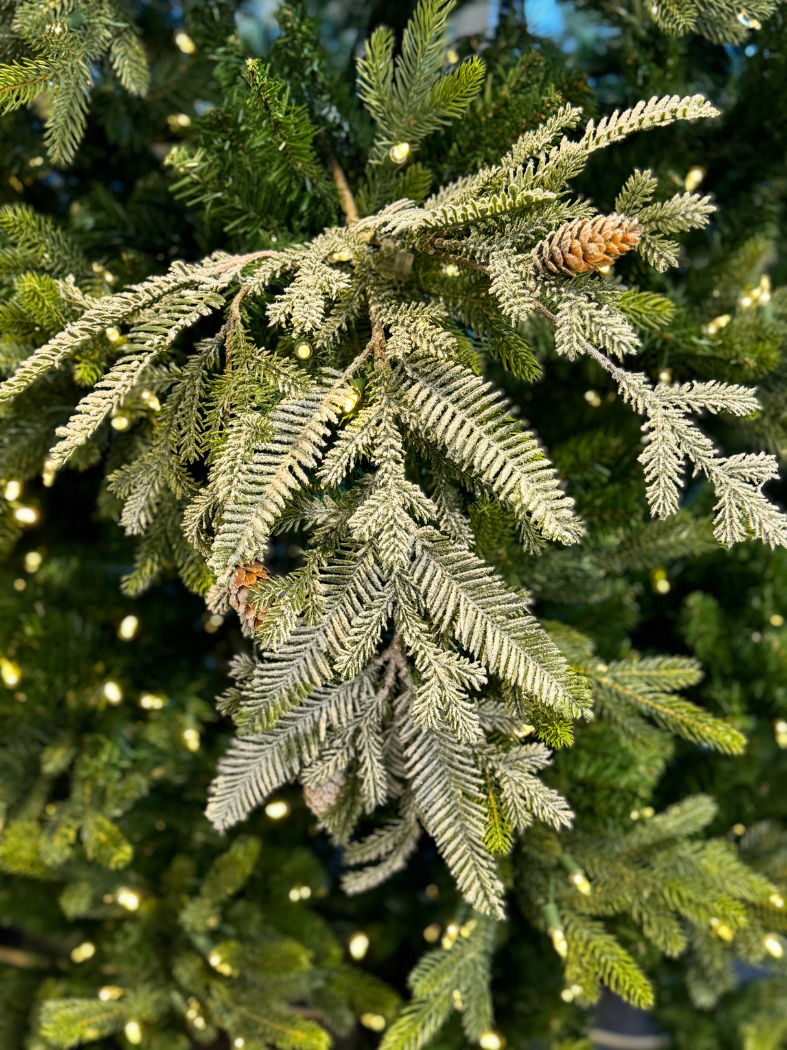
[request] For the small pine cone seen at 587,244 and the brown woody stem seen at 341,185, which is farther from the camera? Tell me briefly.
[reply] That would be the brown woody stem.
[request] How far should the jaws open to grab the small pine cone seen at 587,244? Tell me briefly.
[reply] Close to 2.3 cm.
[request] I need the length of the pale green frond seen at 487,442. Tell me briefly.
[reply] It measures roughly 10.9 cm.
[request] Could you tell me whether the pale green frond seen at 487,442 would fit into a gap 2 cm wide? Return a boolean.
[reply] false
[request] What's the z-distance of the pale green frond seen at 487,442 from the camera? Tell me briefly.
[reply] That's 39.9 cm.
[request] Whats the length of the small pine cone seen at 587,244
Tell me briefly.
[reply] Around 4.7 cm long.
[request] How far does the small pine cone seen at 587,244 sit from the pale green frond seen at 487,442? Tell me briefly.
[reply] Estimated: 9.4 cm.
